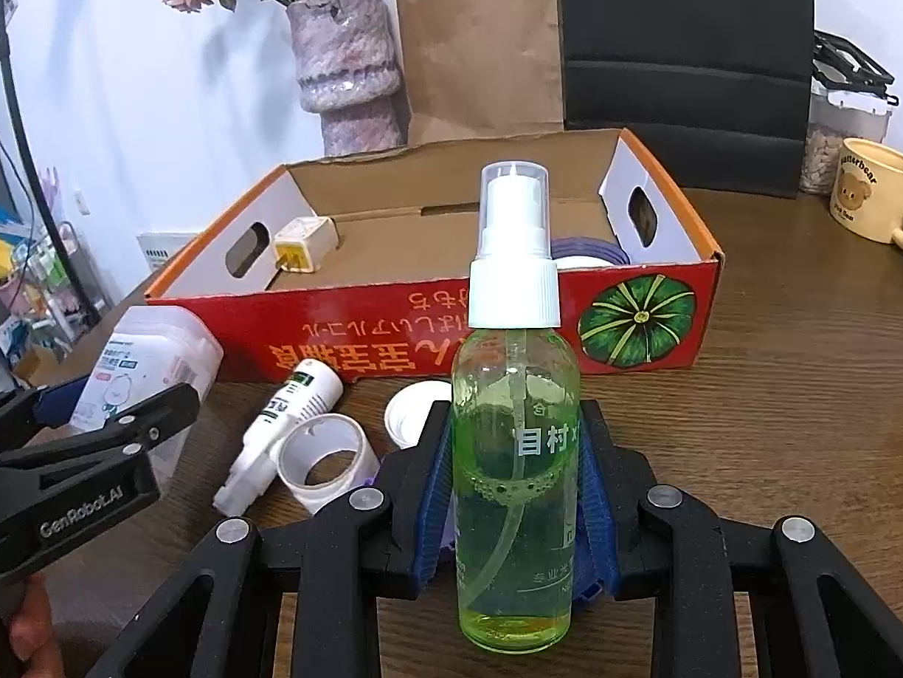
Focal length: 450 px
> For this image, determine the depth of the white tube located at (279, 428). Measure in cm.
About 18.4 cm.
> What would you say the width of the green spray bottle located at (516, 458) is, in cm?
About 2.9 cm.
